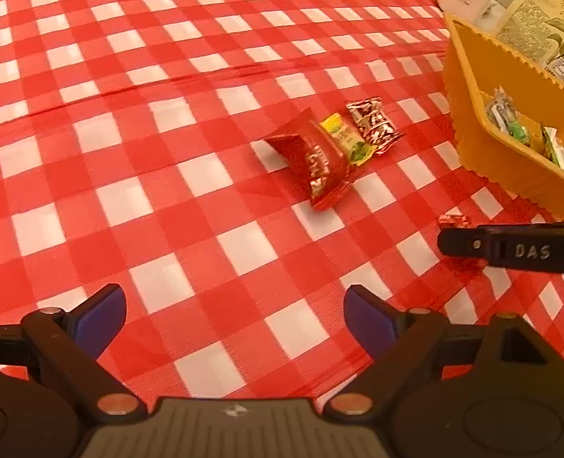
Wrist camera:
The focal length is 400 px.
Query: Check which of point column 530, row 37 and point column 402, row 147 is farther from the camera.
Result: Point column 530, row 37
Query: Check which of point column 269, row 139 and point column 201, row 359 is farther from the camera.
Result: Point column 269, row 139
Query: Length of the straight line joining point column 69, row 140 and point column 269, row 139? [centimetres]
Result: Approx. 13.5 centimetres
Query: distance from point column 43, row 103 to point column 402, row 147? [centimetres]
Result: Approx. 29.5 centimetres
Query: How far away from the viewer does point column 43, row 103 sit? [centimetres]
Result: Approx. 24.5 centimetres
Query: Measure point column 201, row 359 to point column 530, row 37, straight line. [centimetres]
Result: Approx. 64.8 centimetres
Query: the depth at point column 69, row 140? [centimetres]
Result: Approx. 23.2 centimetres
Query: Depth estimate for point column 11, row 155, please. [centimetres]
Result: Approx. 21.4 centimetres
